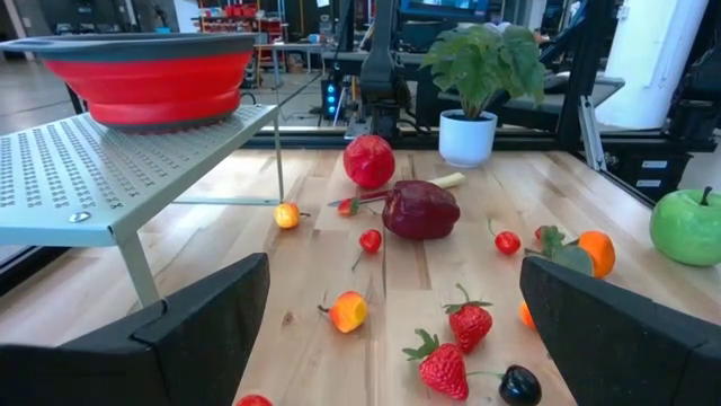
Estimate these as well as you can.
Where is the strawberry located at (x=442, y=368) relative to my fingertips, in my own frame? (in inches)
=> I'd say 1.6 inches right, 5.0 inches down and 3.6 inches forward.
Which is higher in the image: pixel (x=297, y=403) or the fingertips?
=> The fingertips are higher in the image.
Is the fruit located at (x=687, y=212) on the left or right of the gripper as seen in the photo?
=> My answer: right.
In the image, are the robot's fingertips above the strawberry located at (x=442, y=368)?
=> Yes.
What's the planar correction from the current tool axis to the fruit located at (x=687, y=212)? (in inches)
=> The alignment correction needed for the fruit located at (x=687, y=212) in the gripper frame is 12.7 inches right and 3.1 inches down.
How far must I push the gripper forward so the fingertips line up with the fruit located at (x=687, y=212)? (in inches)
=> 9.9 inches along the approach axis.
